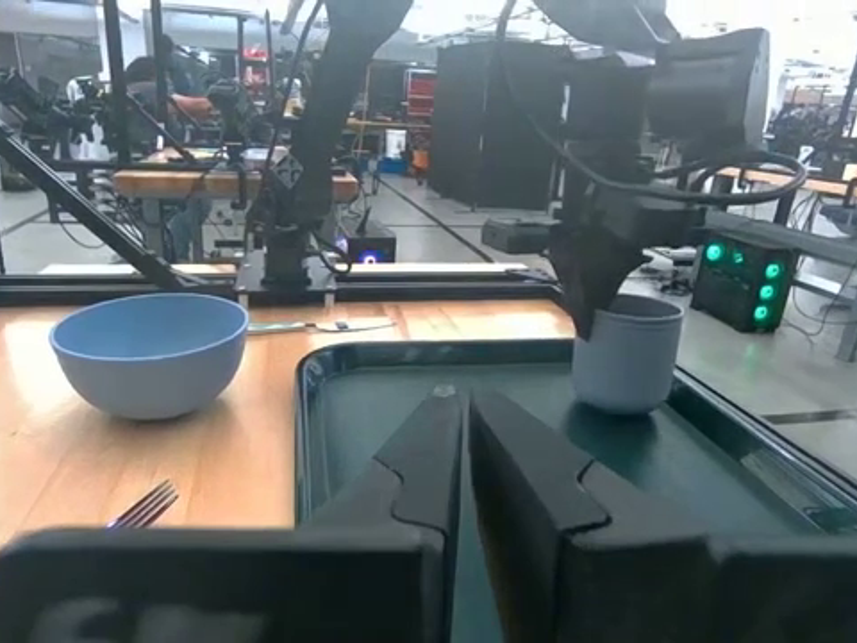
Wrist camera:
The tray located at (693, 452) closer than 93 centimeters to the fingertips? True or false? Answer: true
